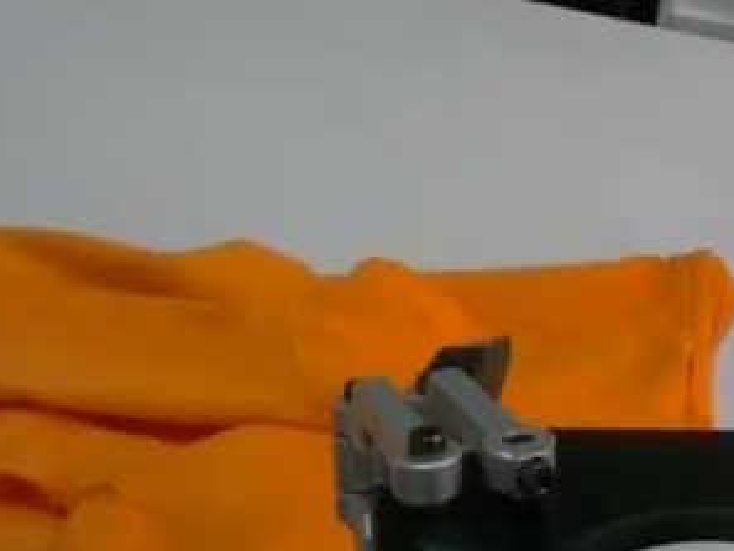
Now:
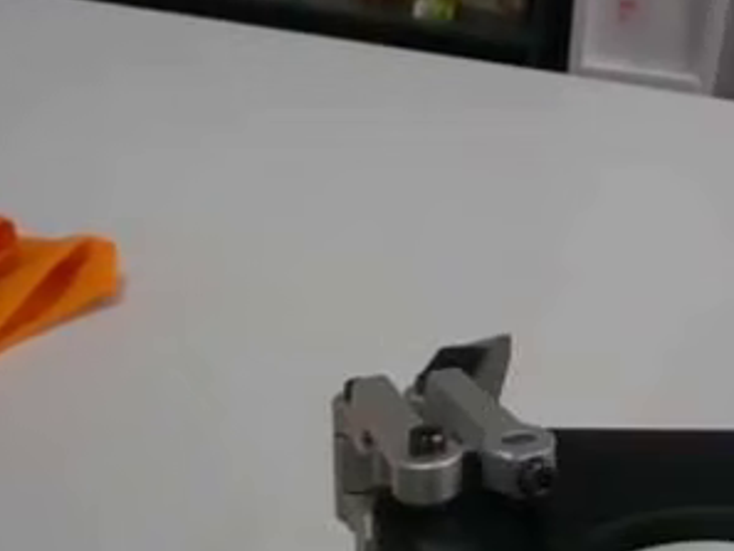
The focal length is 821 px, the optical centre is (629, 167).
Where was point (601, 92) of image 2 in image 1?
[702, 50]
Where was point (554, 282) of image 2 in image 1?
[656, 238]
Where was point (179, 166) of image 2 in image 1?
[306, 106]
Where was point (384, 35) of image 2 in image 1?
out of view
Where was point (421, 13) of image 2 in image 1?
out of view
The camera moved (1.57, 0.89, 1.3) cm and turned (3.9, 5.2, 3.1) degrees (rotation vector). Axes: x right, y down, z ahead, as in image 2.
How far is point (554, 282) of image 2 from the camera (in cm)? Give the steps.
In image 1: (656, 238)
Lens distortion: small
Corrected for the turn = (656, 238) rotated by (-3.9, -5.2, -3.1) degrees = (587, 295)
Parallax in x = 587 - 554 = 33 px
Pixels from centre = 587 - 629 = -42 px
Depth = (focal length · move right - pixels from centre · move ahead) / parallax = (821 · 1.57 - (-42) · 1.3) / 33 = (1288.97 - (-54.6)) / 33 = 1343.57 / 33 = 40.7 cm
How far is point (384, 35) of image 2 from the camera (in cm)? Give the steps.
In image 1: out of view, so can't triangulate
Depth ≈ 189.4 cm
